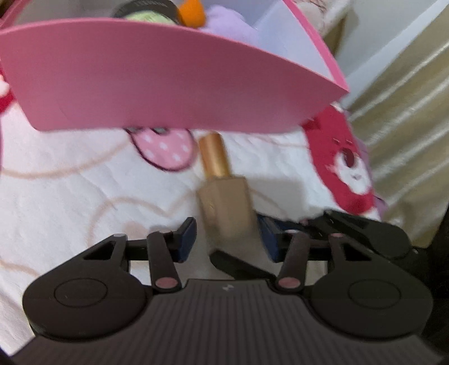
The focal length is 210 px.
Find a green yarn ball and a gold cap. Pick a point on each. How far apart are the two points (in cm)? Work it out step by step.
Green yarn ball: at (146, 15), depth ≈ 11.9 cm
Gold cap: at (214, 154), depth ≈ 17.9 cm
Gap across the image ≈ 12.3 cm
Depth gap = 17.9 - 11.9 = 6.0 cm
Total distance = √(gap across the image² + depth gap²) = √(12.3² + 6.0²) = 13.7 cm
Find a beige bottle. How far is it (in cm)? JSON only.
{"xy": [224, 207], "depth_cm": 15.9}
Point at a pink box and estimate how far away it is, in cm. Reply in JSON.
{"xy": [168, 84], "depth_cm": 12.3}
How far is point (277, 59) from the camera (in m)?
0.116
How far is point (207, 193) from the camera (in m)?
0.166
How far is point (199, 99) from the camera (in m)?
0.150
